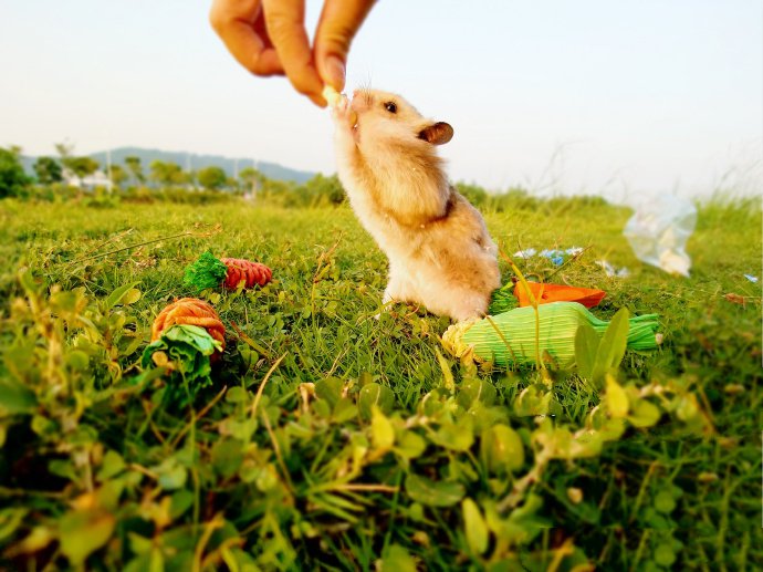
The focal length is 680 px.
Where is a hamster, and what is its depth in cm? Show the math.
Pixel: (414, 205)
Edge pixels: (356, 92), (471, 315)
Span in pixels = sqrt((471 - 356)^2 + (315 - 92)^2) = 251 px
Physical span: about 13.0 cm
Distance = focal length * physical span / span in pixels = 680 * 13.0 / 251 = 35.2 cm
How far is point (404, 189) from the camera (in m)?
0.341
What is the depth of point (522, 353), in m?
0.304
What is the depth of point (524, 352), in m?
0.304
